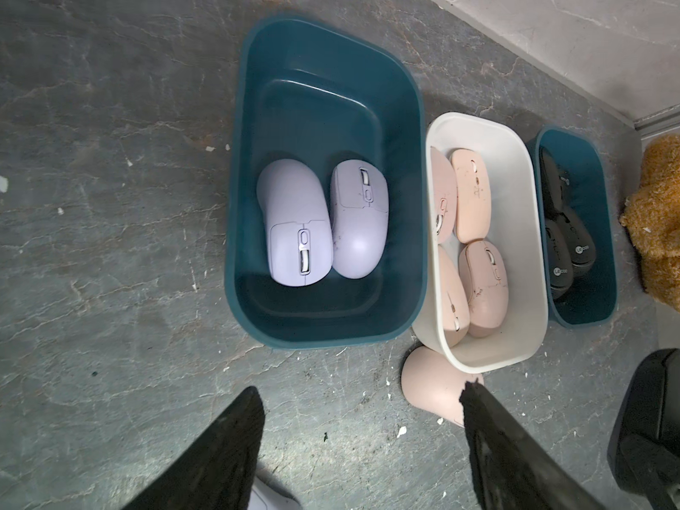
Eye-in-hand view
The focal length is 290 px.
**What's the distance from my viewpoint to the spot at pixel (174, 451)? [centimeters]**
23.7 cm

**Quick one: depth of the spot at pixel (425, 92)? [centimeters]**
35.5 cm

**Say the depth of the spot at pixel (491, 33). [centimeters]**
41.9 cm

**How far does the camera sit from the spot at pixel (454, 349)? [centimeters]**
31.2 cm

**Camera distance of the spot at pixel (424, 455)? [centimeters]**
31.3 cm

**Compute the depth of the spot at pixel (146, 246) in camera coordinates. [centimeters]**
24.0 cm

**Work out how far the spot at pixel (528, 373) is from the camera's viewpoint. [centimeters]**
38.1 cm

